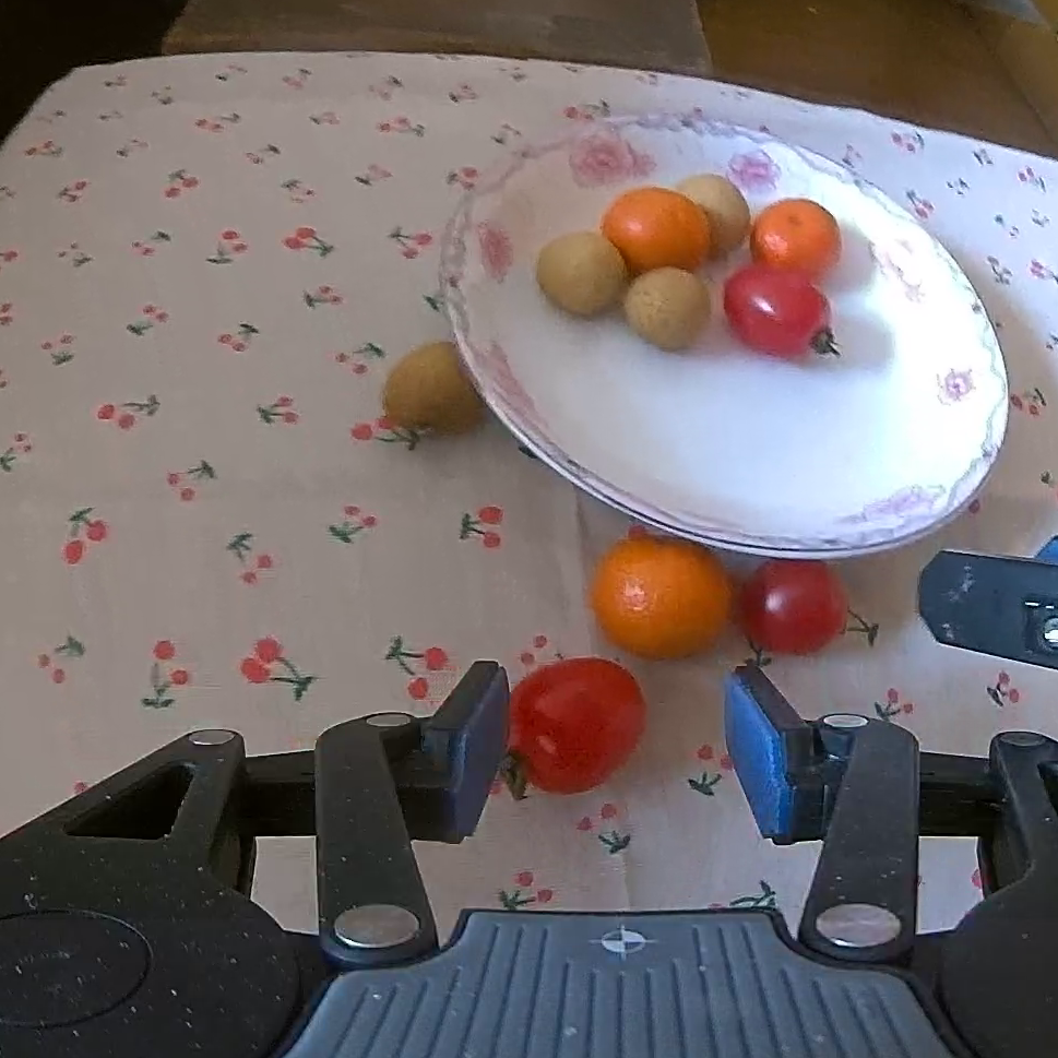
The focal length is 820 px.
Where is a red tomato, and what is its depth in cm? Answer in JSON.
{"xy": [774, 311], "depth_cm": 25.0}
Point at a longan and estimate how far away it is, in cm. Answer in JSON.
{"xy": [434, 388], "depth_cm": 21.6}
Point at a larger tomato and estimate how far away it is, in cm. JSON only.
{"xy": [575, 723], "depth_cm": 16.8}
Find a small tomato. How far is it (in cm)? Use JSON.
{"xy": [792, 604], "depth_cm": 20.8}
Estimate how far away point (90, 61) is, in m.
0.394
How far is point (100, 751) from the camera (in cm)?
16.4
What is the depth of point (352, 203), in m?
0.275
